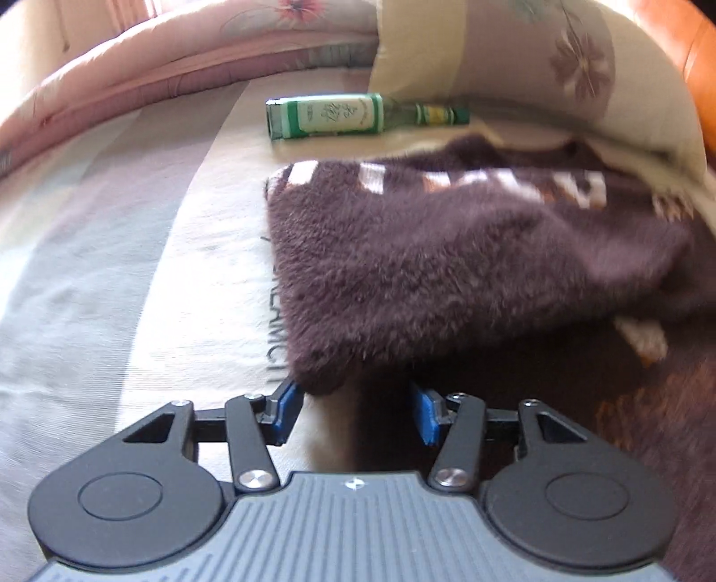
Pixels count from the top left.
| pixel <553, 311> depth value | 148 millimeters |
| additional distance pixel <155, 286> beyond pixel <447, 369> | 62 millimeters |
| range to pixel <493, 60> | 318 millimeters |
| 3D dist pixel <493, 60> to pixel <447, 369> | 400 millimeters |
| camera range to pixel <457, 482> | 63 millimeters |
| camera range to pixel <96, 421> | 162 millimeters |
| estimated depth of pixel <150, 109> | 505 millimeters |
